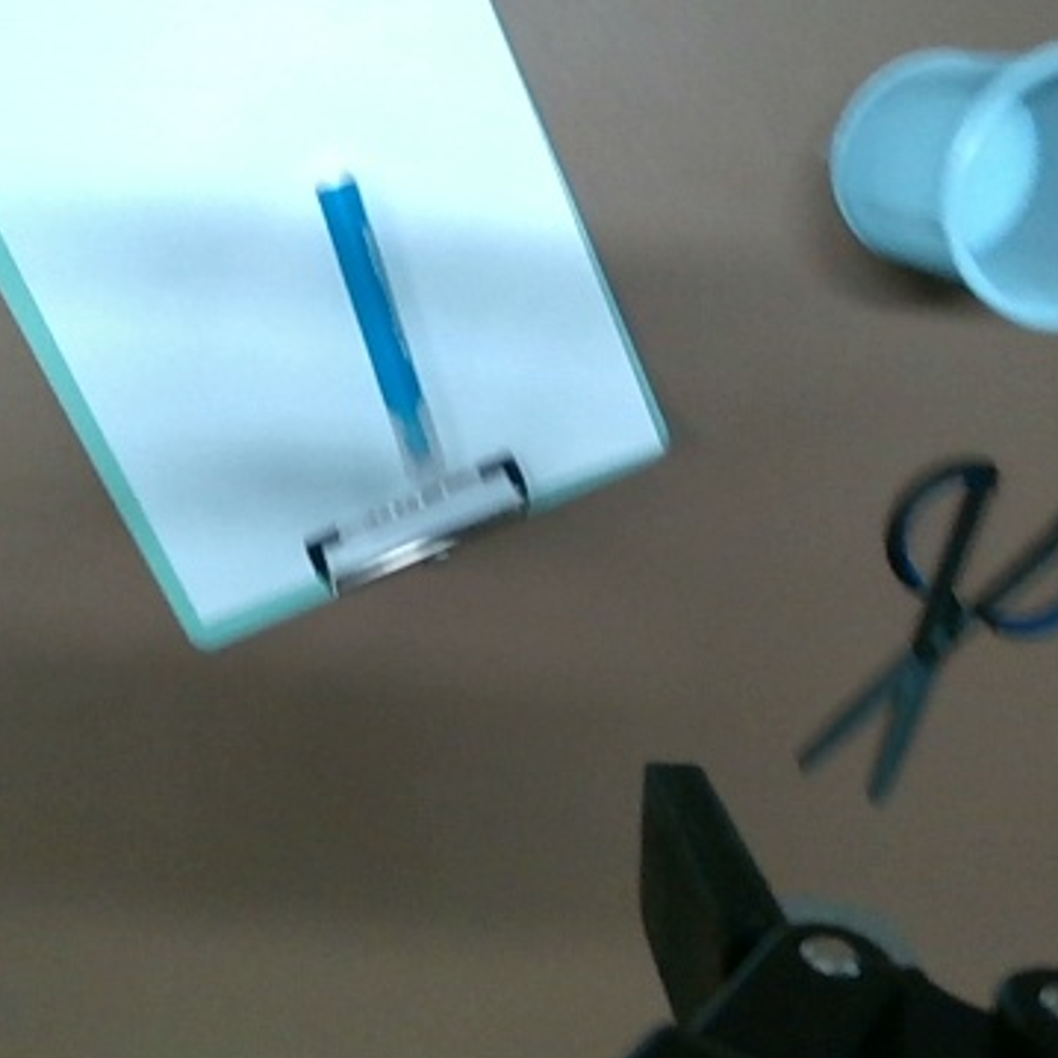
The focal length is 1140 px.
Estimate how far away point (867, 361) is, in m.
0.47
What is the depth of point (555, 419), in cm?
46.9
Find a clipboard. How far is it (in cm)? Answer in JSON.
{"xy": [240, 166], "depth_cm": 44.4}
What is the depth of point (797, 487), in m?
0.48
